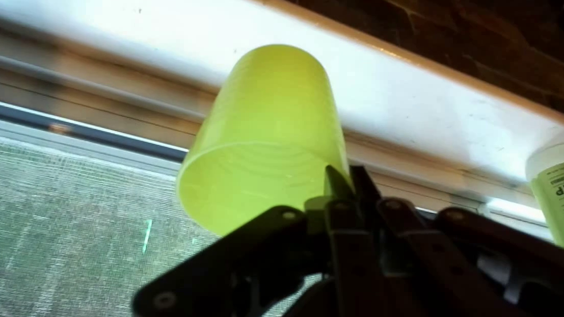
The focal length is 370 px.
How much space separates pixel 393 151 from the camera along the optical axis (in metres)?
0.361

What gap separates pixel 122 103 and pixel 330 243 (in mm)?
246

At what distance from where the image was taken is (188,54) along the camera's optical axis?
27.5 cm

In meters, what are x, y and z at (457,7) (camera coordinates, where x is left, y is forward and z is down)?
(-0.216, 0.460, -0.186)

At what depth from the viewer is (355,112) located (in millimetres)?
320

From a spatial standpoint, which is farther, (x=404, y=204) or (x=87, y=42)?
(x=87, y=42)

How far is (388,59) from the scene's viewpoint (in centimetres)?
27.6

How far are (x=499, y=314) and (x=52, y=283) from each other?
0.896 ft

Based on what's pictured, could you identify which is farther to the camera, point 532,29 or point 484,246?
point 532,29

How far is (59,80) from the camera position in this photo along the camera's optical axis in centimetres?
27.3

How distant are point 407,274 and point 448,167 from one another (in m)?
0.316

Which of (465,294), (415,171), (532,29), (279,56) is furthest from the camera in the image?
(532,29)

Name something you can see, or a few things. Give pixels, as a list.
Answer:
- window sill (406, 99)

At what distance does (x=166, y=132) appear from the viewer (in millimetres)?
298

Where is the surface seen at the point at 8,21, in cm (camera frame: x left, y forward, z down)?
(18.9, 25.3, -9.5)

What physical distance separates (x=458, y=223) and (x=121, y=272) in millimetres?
242

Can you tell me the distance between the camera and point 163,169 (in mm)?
319

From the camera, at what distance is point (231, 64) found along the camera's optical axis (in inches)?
11.17
